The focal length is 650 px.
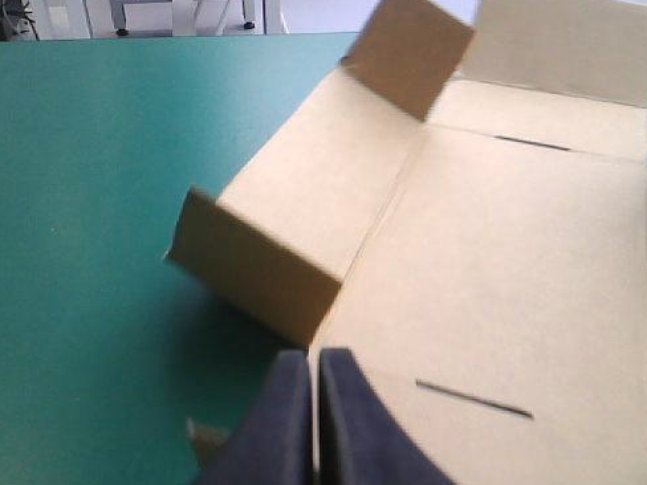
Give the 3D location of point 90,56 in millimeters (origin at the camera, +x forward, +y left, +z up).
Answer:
(676, 242, 194)

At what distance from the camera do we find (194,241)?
356mm

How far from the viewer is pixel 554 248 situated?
16.97 inches

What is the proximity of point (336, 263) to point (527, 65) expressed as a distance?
0.299m

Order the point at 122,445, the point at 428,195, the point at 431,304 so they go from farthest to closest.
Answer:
the point at 428,195, the point at 431,304, the point at 122,445

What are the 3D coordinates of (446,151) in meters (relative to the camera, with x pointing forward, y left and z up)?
(0.501, -0.093, 0.070)

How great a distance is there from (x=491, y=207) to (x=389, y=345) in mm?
152

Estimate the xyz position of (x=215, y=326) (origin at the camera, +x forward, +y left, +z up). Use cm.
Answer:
(38.0, 6.3, -4.9)

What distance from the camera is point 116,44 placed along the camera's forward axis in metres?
0.702

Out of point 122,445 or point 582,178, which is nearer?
point 122,445

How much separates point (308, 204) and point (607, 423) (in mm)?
190

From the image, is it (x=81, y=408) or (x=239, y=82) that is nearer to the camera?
(x=81, y=408)

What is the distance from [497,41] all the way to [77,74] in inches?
15.72

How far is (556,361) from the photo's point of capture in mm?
359

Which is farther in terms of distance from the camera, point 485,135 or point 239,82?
point 239,82

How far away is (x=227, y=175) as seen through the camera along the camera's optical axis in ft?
1.655

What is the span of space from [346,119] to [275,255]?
0.149m

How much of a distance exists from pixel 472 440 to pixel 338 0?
2.954m

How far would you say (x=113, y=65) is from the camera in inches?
25.96

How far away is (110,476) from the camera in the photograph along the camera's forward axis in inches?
12.05

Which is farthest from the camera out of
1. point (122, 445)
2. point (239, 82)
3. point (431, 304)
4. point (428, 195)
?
point (239, 82)

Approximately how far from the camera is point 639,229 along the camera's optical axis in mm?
447

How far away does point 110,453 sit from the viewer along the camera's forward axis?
1.034 feet
